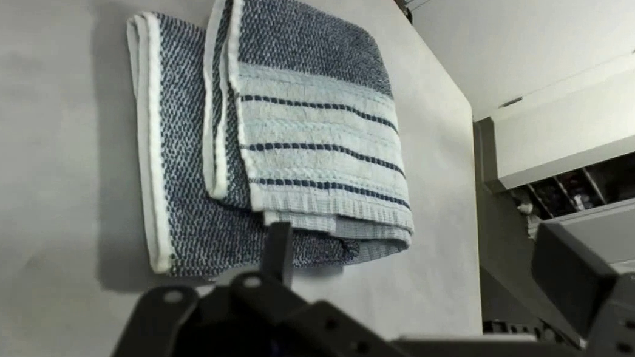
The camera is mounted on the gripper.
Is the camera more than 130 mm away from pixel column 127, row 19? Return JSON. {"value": true}
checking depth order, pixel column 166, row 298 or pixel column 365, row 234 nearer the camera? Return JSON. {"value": "pixel column 166, row 298"}
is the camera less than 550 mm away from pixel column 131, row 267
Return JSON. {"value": true}
